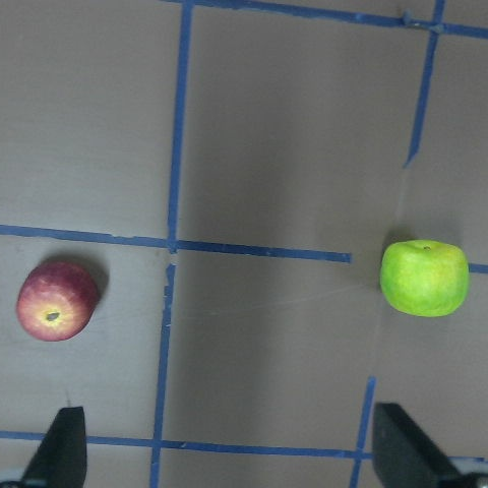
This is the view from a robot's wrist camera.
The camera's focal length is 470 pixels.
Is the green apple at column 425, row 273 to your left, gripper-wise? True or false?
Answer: false
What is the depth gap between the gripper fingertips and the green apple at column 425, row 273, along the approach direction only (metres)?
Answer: The green apple at column 425, row 273 is 0.287 m ahead.
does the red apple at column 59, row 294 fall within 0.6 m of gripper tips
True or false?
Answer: true
